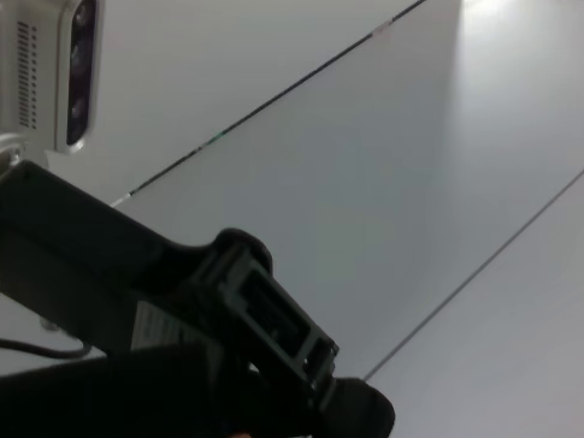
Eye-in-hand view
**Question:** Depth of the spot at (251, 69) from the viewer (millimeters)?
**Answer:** approx. 953 millimeters

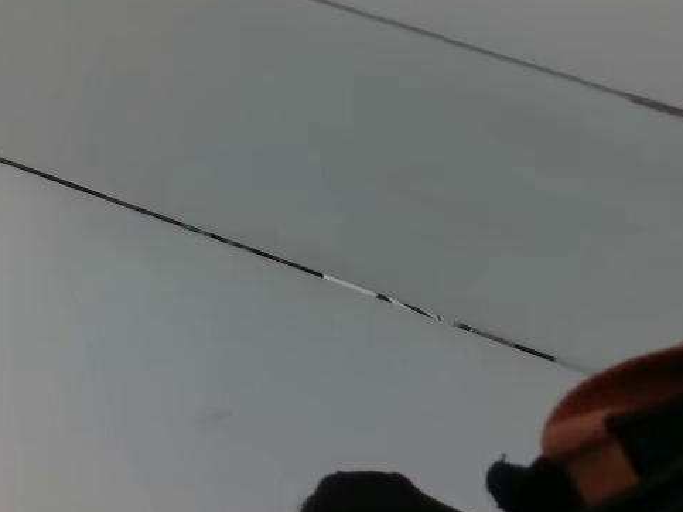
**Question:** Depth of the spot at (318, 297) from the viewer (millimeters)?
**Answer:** approx. 881 millimeters

